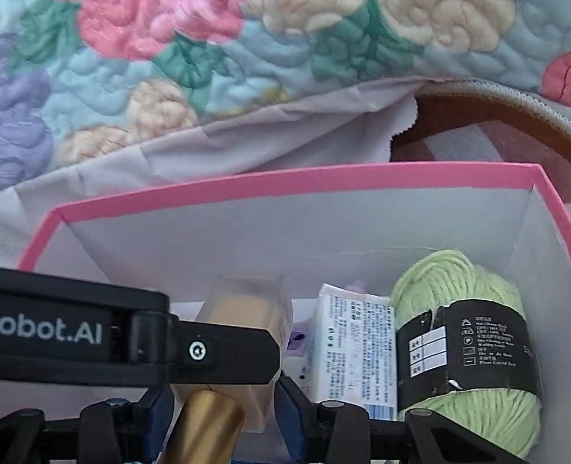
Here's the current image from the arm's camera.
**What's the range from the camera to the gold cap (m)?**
The gold cap has a depth from the camera of 0.104 metres.

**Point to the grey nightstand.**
I don't see any grey nightstand in this image.

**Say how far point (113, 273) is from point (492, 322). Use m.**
The distance from point (113, 273) to point (492, 322) is 0.241 metres.

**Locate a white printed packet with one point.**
(354, 348)

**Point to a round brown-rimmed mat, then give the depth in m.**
(553, 136), 0.182 metres

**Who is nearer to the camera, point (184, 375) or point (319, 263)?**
Looking at point (184, 375) and point (319, 263), the camera sits closer to point (184, 375).

